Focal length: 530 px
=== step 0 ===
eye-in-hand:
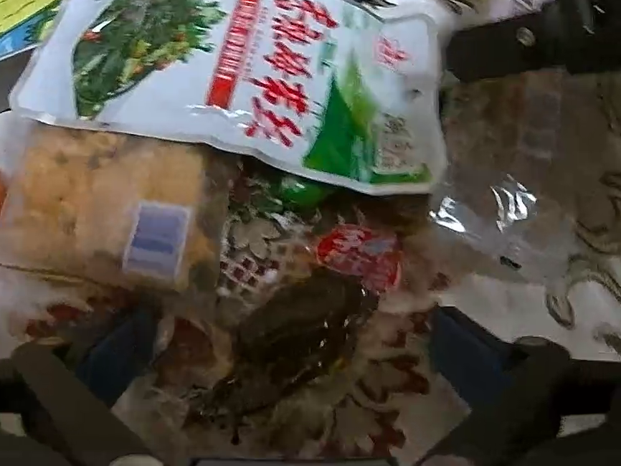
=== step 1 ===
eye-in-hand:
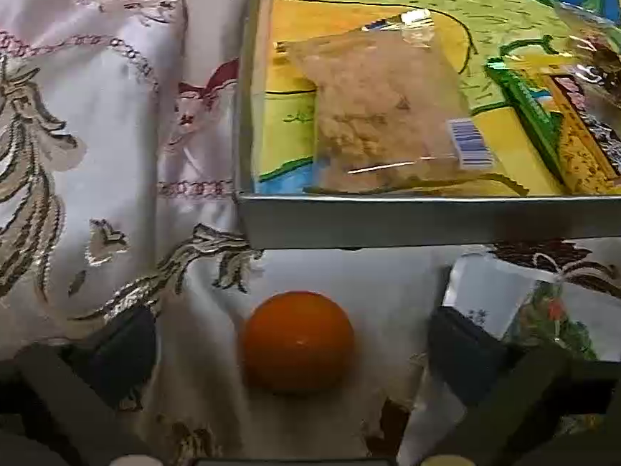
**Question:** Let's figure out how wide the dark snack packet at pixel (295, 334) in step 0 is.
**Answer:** 1.0 inches

